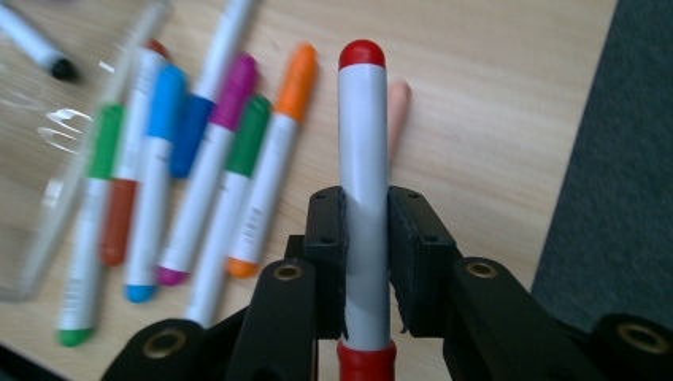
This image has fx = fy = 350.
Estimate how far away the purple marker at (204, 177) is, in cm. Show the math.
Physical span ≈ 13.4 cm
Edges: (167, 284), (248, 55)
Span in the image = sqrt((248 - 167)^2 + (284 - 55)^2) = 243 px
Depth = focal length * physical span / span in the image = 350 * 13.4 / 243 = 19.3 cm
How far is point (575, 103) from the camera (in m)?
0.19
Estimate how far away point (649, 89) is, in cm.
81.9
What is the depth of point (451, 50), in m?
0.20
